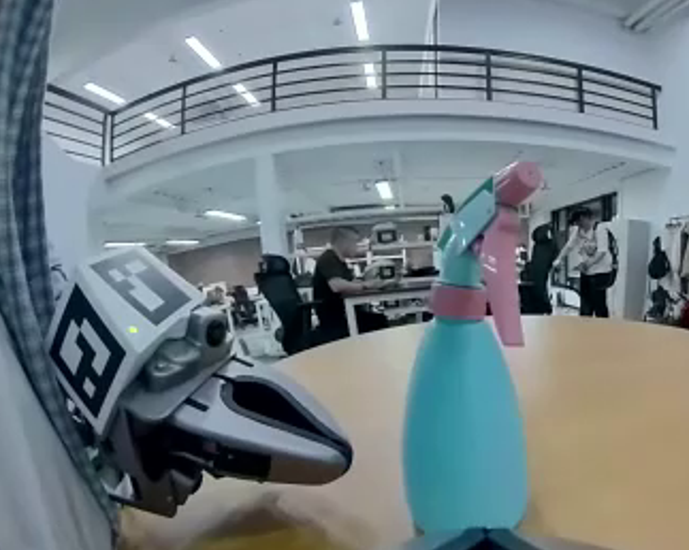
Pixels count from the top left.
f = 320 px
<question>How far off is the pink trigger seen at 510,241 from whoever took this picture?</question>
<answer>13.9 cm</answer>
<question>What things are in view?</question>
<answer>A spray bottle, a gripper with printed markers, a round table, two people, office chairs, desks and a balcony railing are in view.</answer>
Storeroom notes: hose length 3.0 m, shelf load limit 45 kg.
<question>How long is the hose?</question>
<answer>The hose is 3.0 m long.</answer>
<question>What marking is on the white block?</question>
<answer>It has black and white square printed markers on its faces.</answer>
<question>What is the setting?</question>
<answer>It is a bright, open indoor workspace with an upper level.</answer>
